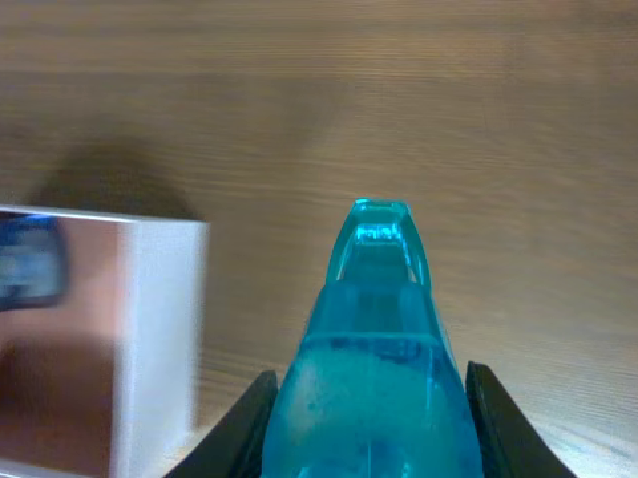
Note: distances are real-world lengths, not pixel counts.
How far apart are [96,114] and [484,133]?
0.338 m

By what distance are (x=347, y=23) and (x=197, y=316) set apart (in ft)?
0.902

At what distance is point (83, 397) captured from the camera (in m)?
0.413

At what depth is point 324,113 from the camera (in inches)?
13.72

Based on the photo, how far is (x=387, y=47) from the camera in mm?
334

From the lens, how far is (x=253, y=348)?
37.1 centimetres

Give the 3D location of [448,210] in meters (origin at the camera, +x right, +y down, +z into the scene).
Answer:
(0.100, -0.022, 0.326)

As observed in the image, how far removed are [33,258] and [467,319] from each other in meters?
0.362

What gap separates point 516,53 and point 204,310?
0.325m

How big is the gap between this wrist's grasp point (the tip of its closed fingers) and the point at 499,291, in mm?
259

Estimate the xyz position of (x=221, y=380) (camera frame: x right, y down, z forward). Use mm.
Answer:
(-83, 122, 379)

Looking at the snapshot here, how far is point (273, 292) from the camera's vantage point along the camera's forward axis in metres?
0.364

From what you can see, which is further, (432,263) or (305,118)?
(305,118)

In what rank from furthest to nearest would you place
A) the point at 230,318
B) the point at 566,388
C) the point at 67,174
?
1. the point at 67,174
2. the point at 230,318
3. the point at 566,388

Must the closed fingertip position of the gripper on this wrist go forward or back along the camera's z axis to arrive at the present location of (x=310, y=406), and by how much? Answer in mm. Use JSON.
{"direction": "back", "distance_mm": 25}

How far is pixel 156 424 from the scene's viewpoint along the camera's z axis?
33.4cm

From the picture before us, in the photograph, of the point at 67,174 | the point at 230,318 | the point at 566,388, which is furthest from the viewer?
the point at 67,174

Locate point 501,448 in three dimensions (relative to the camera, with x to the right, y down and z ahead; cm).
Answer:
(2.6, 3.0, 5.9)

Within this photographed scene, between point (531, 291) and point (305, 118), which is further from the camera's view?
point (305, 118)

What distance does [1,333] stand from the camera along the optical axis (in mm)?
423

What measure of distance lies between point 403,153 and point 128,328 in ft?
0.766

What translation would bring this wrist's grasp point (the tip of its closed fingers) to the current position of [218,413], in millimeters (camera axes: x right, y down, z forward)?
(-93, 117, 286)

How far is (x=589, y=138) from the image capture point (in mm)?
299

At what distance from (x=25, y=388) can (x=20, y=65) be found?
0.304 metres

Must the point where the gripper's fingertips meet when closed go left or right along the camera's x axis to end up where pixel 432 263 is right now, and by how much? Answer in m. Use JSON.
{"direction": "right", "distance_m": 0.082}

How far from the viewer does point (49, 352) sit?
1.382 ft

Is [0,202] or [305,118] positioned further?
[0,202]
